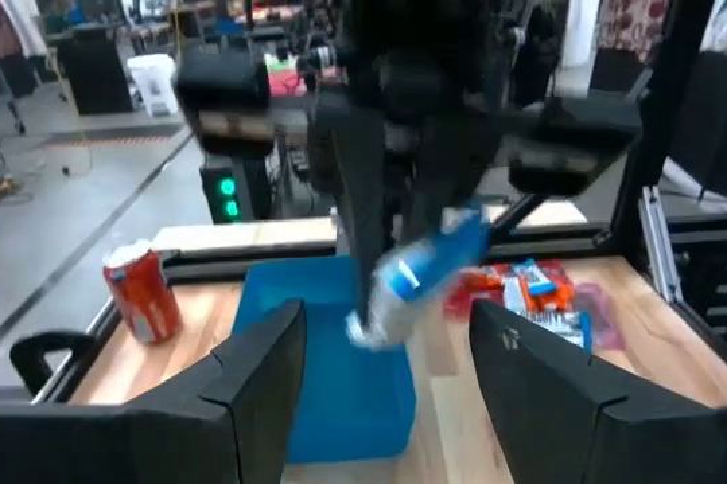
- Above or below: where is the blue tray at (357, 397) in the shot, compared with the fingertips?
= below
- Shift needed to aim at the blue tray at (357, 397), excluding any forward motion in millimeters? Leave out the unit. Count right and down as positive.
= (-6, 257)
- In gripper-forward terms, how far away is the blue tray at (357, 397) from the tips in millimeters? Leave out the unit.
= 287
